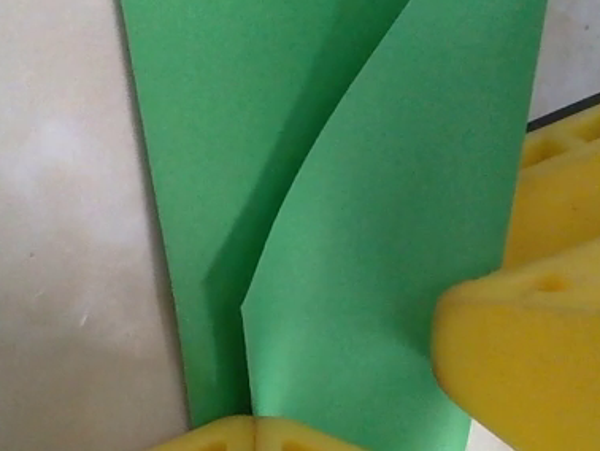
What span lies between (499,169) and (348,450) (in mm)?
46

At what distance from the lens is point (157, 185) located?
0.082 meters

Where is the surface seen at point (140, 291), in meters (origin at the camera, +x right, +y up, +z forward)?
(-0.021, -0.009, 0.083)

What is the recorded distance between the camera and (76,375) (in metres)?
0.077

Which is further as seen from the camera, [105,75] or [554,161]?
[554,161]

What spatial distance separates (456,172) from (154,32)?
0.154 ft

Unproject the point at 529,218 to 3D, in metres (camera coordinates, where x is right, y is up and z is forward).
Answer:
(0.038, 0.001, 0.108)

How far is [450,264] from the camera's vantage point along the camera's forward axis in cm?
9.5

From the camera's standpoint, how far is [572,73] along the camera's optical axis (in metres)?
0.173

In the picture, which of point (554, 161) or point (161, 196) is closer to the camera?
point (161, 196)

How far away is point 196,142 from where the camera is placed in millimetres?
85

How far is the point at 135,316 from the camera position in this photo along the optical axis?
82mm

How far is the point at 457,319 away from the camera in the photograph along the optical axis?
84mm

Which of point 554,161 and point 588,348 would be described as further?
point 554,161

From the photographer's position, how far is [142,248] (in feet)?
0.270

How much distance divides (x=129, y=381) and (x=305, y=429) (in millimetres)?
25

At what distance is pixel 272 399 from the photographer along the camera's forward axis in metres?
0.089

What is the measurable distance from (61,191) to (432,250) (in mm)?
53

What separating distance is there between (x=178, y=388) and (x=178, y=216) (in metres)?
0.025

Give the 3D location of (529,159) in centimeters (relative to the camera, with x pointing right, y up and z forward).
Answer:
(4.2, 1.2, 11.8)

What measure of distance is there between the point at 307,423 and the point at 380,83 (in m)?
0.050
